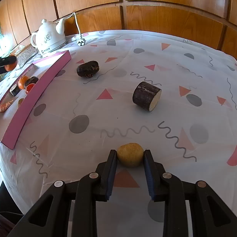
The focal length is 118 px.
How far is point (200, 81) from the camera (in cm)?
20.9
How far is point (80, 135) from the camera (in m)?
0.14
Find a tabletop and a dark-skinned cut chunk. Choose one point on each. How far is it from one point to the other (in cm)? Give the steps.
Tabletop: pixel (170, 55), depth: about 26.2 cm
Dark-skinned cut chunk: pixel (146, 96), depth: about 14.3 cm
Offset across the image: about 16.9 cm
Depth offset = 26.2 - 14.3 = 11.9 cm
Straight-line distance = sqrt(offset across the image^2 + depth offset^2) = sqrt(16.9^2 + 11.9^2) = 20.7 cm
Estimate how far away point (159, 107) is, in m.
0.17
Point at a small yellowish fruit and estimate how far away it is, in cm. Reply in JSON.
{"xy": [130, 154], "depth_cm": 10.7}
